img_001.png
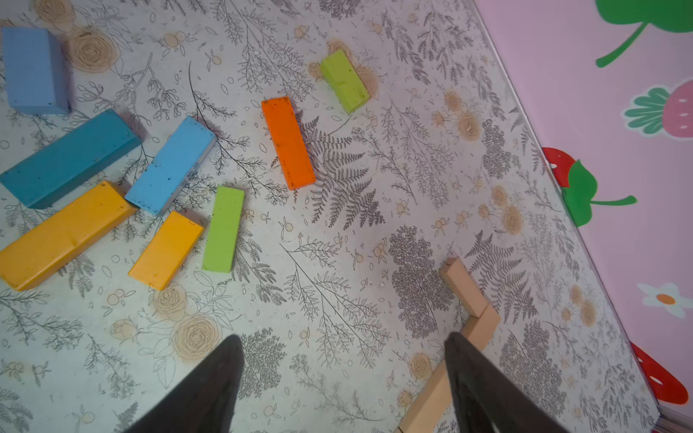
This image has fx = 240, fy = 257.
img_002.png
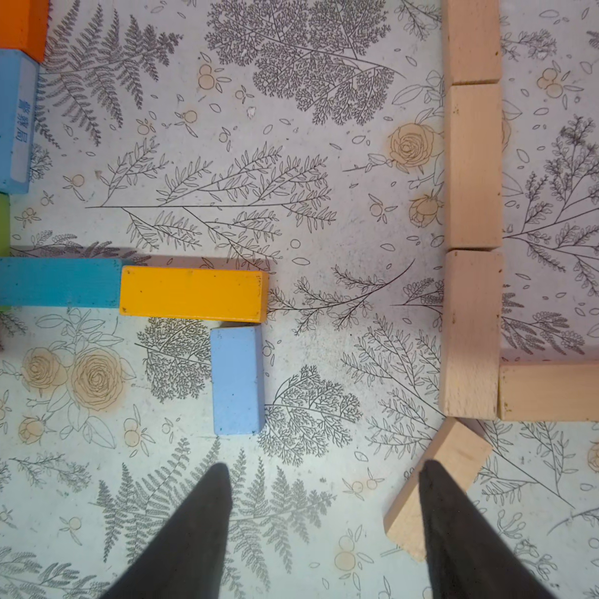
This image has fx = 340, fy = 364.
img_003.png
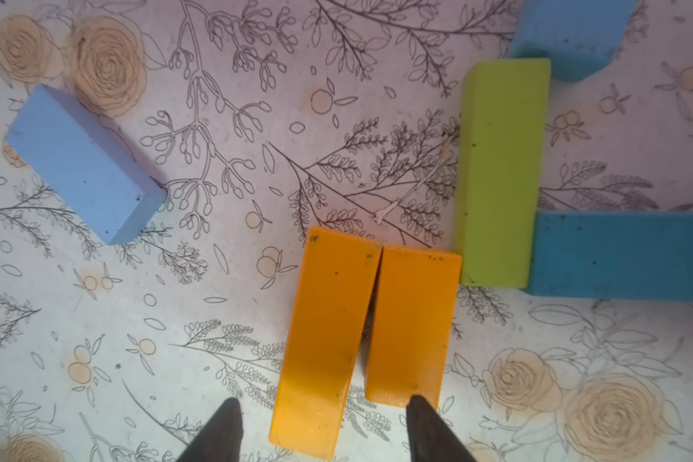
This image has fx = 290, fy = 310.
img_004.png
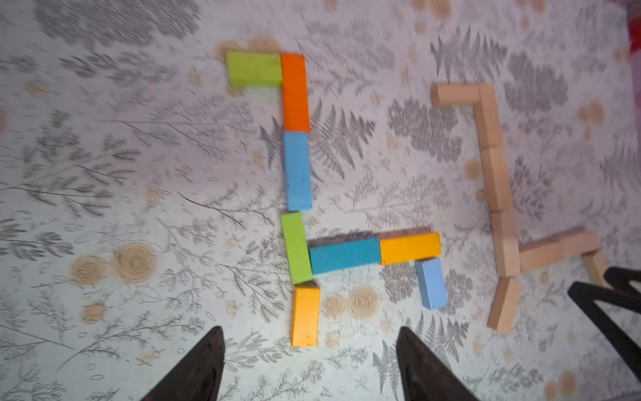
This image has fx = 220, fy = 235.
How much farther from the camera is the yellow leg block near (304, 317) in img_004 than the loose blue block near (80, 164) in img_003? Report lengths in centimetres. 13.0
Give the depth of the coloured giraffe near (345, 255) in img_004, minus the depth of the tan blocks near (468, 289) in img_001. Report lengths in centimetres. -5.2
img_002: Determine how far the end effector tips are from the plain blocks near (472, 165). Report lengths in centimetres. 17.9
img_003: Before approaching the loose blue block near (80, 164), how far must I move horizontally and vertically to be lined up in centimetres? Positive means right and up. [-10.1, +6.5]
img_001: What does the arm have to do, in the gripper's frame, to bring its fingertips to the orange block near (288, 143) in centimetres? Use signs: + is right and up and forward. [-5.9, +3.4, +19.6]
